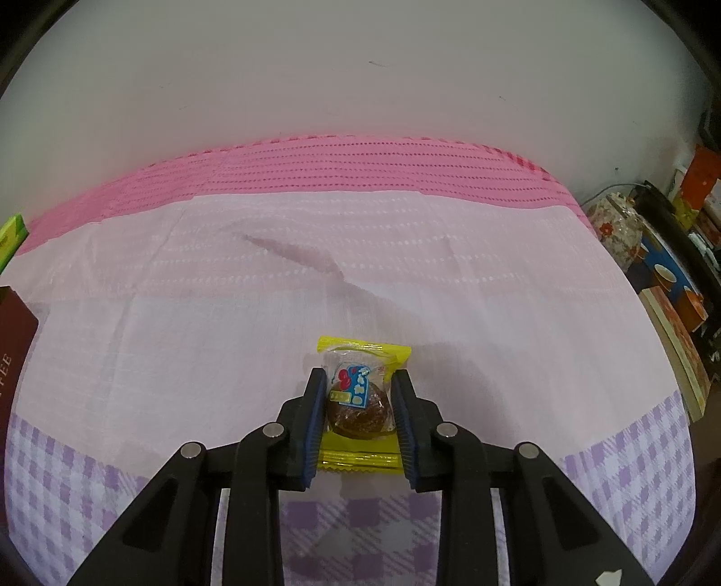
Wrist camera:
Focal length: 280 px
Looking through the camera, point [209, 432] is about 10.6 cm away.
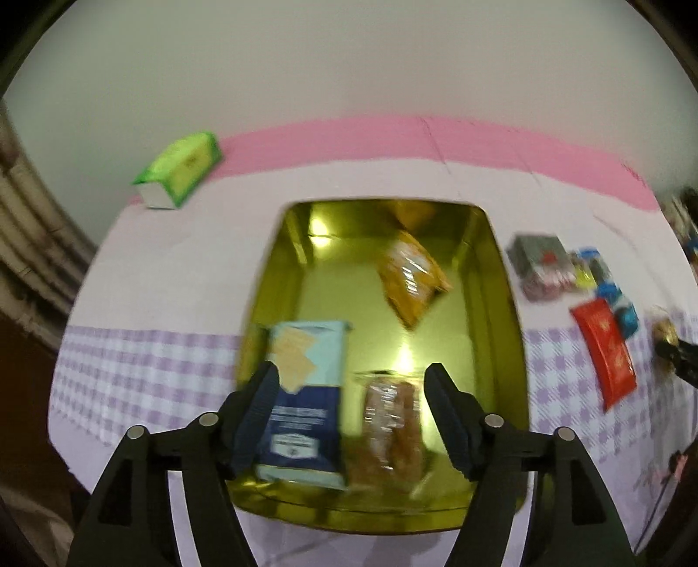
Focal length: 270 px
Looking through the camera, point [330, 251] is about 25.3 cm away.
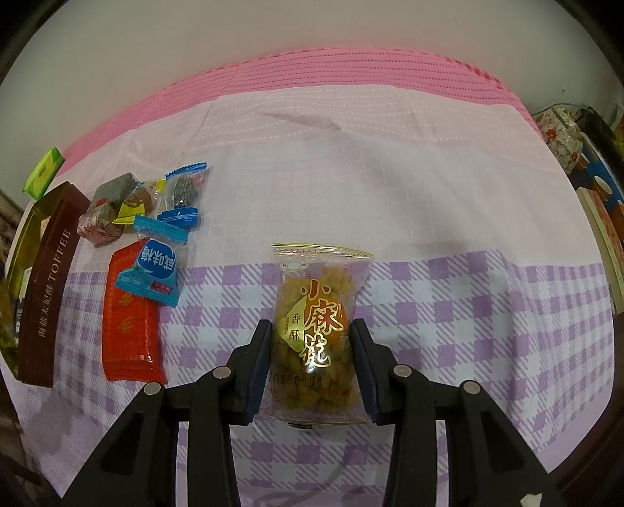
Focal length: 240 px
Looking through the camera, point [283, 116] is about 20.6 cm away.
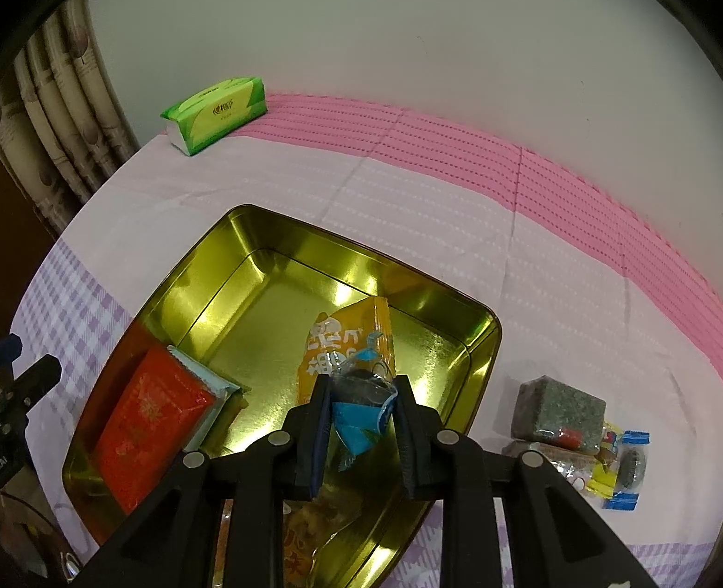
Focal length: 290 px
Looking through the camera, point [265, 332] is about 17.7 cm away.
